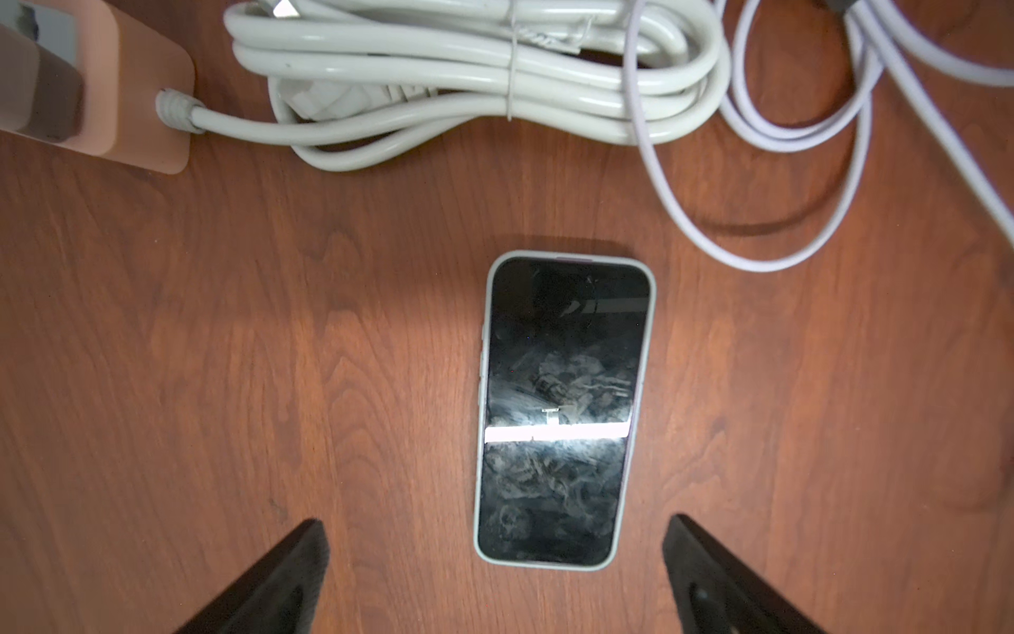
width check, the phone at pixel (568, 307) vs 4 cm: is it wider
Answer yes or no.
yes
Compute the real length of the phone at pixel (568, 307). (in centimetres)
About 14.9 cm, I think.
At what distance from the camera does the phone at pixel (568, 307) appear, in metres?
0.158 m or so.
